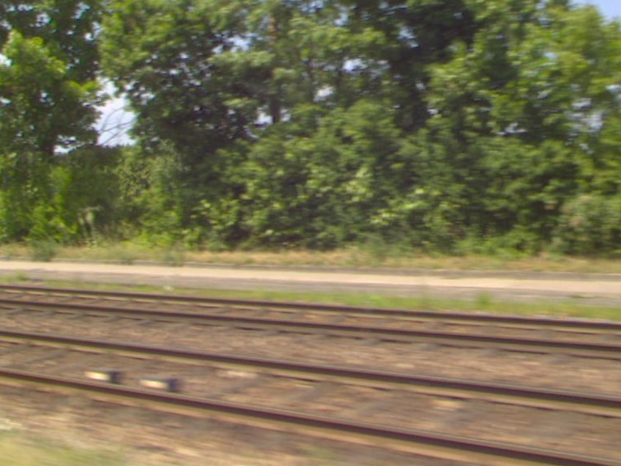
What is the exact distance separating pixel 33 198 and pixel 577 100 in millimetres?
18786

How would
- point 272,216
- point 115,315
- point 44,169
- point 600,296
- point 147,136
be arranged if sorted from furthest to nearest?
point 44,169 > point 147,136 > point 272,216 > point 600,296 > point 115,315

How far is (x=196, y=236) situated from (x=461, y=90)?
30.1 feet

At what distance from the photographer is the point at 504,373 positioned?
759 centimetres

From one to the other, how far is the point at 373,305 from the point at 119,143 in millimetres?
21613

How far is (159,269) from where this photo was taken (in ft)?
69.7

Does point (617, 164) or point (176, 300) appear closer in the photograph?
point (176, 300)

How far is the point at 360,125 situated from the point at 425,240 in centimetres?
309

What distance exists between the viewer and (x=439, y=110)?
63.6ft

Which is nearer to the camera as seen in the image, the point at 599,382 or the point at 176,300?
the point at 599,382

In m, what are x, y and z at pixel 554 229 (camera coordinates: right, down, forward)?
(5.39, -0.08, 18.62)

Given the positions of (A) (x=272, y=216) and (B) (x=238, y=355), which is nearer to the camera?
(B) (x=238, y=355)

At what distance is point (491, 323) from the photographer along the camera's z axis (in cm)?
1033

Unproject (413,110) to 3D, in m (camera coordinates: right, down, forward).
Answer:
(2.41, -2.73, 19.80)

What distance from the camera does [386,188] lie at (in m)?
20.2

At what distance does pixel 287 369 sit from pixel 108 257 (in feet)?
59.2

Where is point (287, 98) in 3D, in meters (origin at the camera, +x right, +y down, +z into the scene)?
(-0.58, -3.34, 22.14)

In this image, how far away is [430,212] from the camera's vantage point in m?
19.7

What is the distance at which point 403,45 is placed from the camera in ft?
66.3

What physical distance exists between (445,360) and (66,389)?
11.5 feet

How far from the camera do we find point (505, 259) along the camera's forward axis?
17857 mm

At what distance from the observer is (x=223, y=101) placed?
2306 centimetres

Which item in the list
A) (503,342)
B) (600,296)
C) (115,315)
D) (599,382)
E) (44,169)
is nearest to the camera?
(599,382)
